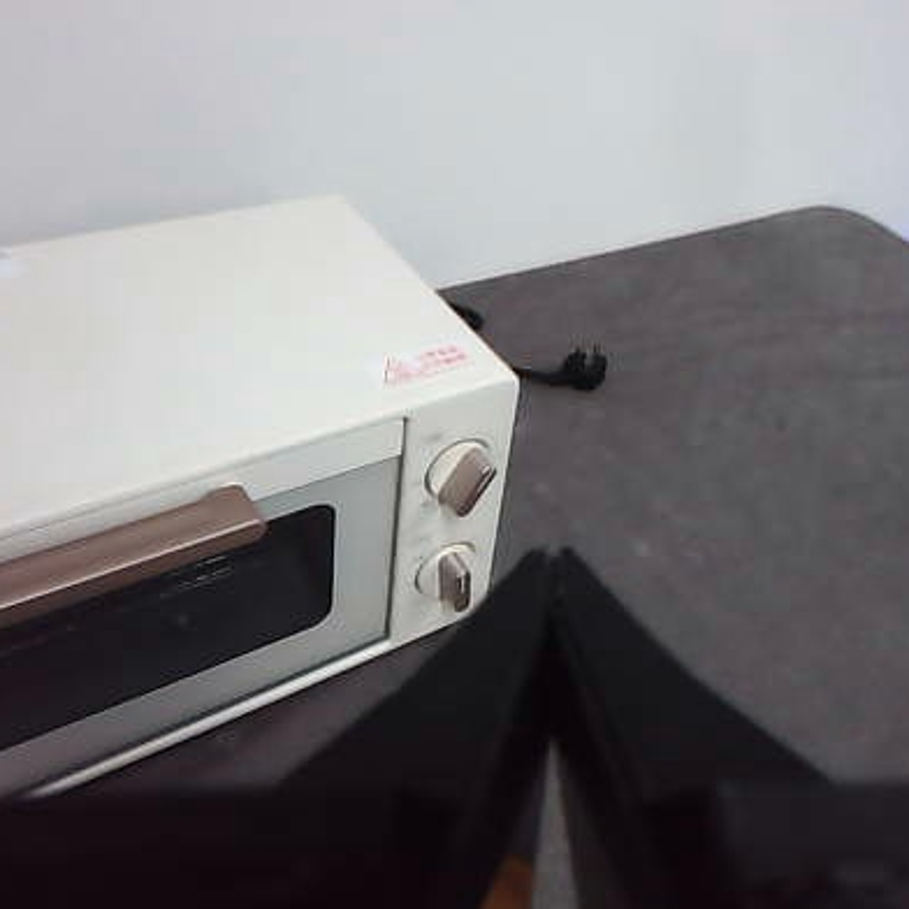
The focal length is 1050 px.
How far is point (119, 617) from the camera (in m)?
0.481
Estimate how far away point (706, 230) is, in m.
1.124
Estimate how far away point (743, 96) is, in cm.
104.8
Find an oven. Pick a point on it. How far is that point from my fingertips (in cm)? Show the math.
Where the fingertips would meet: pixel (557, 625), depth: about 12.3 cm
Oven: pixel (135, 441), depth: about 44.5 cm
Forward = object depth - fingertip depth = 44.5 - 12.3 = 32.2 cm
Right of the fingertips: about -17.5 cm
Down from the fingertips: about 0.0 cm
Total distance = sqrt(forward^2 + right^2 + down^2) = sqrt(32.2^2 + (-17.5)^2 + 0.0^2) = 36.6 cm
